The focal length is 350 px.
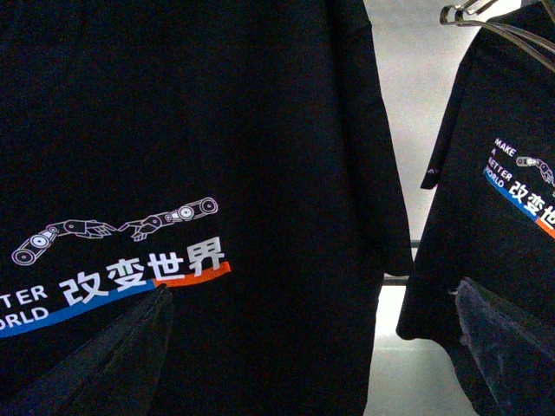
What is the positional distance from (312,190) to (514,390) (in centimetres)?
22.1

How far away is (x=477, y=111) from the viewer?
1.988 ft

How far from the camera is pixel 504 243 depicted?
1.936 feet

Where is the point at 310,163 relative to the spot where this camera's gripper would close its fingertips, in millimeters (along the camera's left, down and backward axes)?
(-18, -62, -177)

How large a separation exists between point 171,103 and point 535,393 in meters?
0.24

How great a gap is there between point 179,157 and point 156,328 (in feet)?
0.65

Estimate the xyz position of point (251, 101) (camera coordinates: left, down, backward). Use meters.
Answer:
(0.020, -0.081, -0.253)

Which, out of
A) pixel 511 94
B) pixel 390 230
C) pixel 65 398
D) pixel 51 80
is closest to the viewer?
pixel 65 398

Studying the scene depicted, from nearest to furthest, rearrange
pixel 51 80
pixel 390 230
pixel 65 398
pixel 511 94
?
pixel 65 398, pixel 51 80, pixel 390 230, pixel 511 94

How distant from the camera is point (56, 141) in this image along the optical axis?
0.24 metres

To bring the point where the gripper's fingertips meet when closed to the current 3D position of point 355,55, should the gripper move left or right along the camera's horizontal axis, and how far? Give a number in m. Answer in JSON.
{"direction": "right", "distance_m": 0.047}

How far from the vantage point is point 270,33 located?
23.5 centimetres

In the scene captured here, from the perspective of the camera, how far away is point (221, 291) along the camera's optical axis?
1.093ft

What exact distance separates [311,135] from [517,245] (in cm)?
48.3

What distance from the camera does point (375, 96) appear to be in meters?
0.26

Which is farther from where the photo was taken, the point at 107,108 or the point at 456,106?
the point at 456,106

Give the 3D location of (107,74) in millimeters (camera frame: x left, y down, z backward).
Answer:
(112, -91, -225)

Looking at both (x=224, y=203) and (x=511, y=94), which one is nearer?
(x=224, y=203)

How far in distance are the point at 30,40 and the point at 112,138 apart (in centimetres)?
7.2

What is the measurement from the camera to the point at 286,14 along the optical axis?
0.23m

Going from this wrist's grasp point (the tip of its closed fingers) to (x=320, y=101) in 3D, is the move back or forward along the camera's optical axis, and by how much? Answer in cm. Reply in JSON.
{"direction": "forward", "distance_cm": 15.5}

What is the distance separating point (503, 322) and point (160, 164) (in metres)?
0.24

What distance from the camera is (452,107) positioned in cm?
66.3

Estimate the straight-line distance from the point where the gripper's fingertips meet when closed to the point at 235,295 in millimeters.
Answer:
250

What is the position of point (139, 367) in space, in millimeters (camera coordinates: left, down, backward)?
(33, 37, -82)

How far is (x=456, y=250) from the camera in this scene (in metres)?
0.77
